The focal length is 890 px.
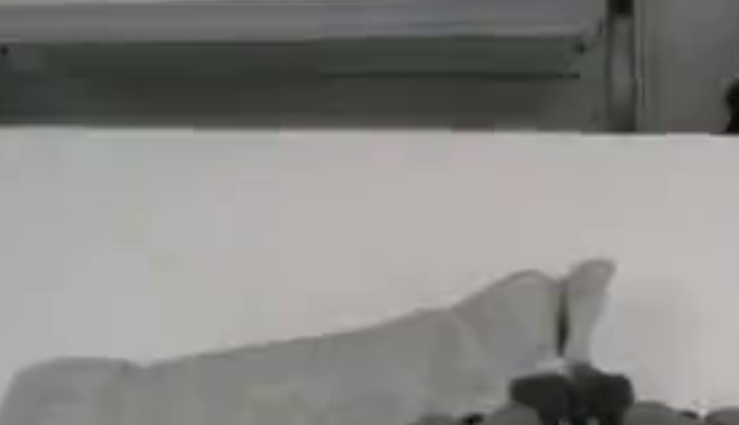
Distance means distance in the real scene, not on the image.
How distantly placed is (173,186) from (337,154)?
0.206 ft

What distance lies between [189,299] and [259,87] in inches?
37.65

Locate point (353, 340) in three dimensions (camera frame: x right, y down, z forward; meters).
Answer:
(-0.004, 0.036, 0.259)

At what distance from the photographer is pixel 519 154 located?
340 mm

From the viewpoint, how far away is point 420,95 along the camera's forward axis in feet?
3.805

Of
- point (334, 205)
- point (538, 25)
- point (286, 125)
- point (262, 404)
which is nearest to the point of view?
point (262, 404)

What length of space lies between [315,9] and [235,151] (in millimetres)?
427

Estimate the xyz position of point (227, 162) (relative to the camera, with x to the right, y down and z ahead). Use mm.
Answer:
(-54, -20, 371)

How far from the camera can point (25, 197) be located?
1.215 ft

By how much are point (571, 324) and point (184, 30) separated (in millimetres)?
651

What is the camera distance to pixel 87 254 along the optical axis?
0.326 metres

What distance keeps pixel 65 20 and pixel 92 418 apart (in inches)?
26.94

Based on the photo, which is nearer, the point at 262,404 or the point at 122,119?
the point at 262,404

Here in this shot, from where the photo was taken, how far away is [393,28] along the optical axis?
757 millimetres

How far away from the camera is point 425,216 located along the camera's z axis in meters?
0.312

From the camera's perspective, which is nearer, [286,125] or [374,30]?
[374,30]

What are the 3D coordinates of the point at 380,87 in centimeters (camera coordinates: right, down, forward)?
(1.8, -16.2, 117.2)

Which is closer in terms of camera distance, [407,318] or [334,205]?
[407,318]

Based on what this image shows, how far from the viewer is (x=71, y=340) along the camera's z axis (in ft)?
0.934

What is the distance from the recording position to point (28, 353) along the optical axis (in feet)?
0.924

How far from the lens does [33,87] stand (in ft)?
4.363

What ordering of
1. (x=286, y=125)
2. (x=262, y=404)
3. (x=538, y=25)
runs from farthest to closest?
(x=286, y=125), (x=538, y=25), (x=262, y=404)

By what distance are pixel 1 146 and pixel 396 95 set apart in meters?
0.786
